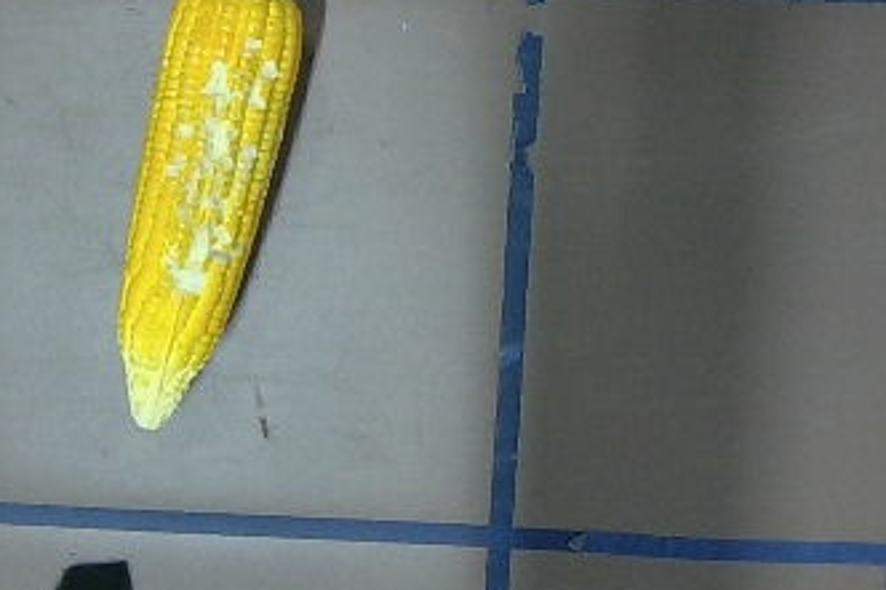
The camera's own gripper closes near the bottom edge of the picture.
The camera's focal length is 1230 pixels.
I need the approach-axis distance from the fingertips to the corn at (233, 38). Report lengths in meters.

0.30 meters.

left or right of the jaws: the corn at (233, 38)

Left.

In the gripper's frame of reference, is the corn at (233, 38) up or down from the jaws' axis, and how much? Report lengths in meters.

Up by 0.06 meters.

